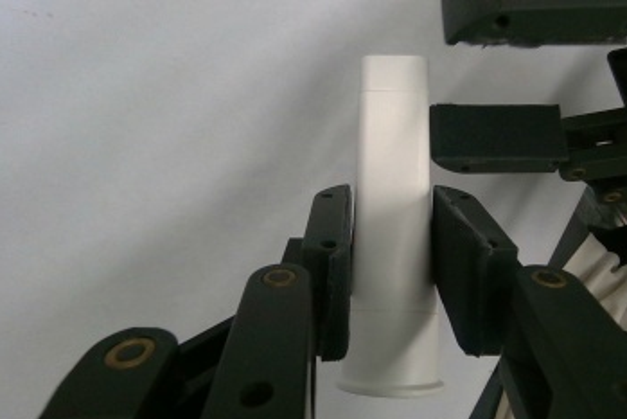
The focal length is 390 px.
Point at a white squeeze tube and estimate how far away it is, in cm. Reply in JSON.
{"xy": [392, 356], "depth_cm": 9.4}
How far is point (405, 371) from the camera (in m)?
0.094
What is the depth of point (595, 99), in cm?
25.3
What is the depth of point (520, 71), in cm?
22.2
